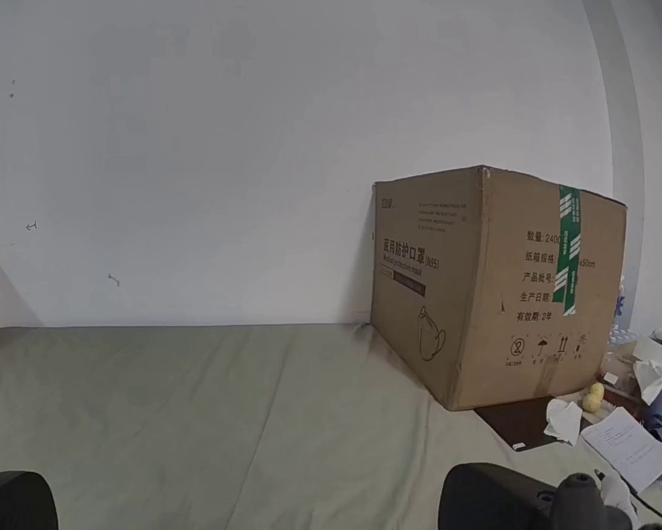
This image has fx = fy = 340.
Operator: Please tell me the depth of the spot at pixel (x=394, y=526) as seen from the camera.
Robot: 0.368 m.
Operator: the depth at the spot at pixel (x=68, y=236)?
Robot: 0.969 m.
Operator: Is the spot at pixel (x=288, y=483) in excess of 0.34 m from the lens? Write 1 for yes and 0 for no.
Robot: 1
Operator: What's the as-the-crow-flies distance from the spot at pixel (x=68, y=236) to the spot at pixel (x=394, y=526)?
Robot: 1.272 m.
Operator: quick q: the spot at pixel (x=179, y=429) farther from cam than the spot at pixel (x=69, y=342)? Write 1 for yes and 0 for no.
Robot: 0
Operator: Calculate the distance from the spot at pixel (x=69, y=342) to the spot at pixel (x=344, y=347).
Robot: 0.874 m.
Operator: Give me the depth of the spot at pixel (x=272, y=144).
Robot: 1.104 m.
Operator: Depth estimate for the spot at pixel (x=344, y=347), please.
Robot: 0.995 m.
